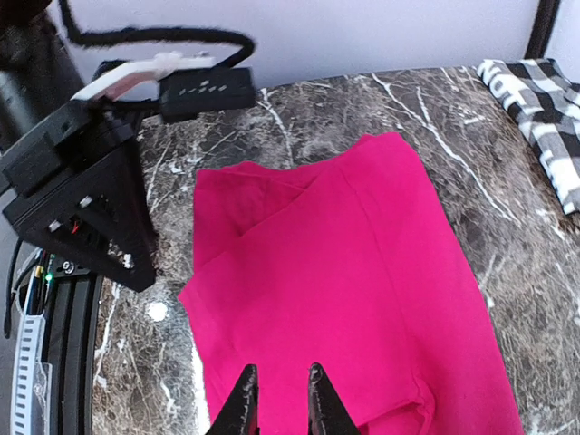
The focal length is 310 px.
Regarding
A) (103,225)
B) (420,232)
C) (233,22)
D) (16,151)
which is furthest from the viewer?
(233,22)

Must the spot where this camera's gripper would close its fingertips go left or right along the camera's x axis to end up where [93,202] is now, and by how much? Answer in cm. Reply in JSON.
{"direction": "left", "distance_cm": 8.9}

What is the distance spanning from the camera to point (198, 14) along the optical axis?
13.81 inches

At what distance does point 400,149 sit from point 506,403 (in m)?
0.244

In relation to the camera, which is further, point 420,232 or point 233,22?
point 233,22

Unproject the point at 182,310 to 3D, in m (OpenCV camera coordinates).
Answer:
(-0.086, 0.080, 0.253)

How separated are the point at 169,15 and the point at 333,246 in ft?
1.222

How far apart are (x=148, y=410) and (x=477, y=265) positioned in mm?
305

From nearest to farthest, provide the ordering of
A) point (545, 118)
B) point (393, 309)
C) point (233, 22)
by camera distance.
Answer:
point (393, 309)
point (545, 118)
point (233, 22)

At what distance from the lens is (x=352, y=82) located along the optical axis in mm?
400

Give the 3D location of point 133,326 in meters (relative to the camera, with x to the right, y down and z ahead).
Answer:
(-0.135, 0.099, 0.249)

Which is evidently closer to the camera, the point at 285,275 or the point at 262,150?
the point at 285,275

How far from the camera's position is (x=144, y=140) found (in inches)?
15.58

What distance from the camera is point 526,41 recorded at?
0.402 m

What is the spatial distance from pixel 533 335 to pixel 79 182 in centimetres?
32.8

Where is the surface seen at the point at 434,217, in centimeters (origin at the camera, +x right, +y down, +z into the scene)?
(12.7, -0.1, 23.7)

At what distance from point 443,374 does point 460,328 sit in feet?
0.115

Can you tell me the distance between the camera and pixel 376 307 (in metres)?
0.215

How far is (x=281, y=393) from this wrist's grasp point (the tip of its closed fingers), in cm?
12.6

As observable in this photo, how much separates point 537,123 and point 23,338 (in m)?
0.649

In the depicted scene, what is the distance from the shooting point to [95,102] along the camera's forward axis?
0.379 feet

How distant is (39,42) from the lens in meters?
0.104

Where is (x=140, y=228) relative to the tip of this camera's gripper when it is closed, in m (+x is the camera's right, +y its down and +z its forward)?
(-0.070, -0.047, 0.050)

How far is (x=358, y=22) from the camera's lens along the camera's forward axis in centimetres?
38.1

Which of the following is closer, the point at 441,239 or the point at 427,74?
the point at 441,239

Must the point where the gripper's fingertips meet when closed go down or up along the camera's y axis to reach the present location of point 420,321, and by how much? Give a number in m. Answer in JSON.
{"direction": "down", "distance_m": 0.022}

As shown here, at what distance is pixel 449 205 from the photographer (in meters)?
0.270
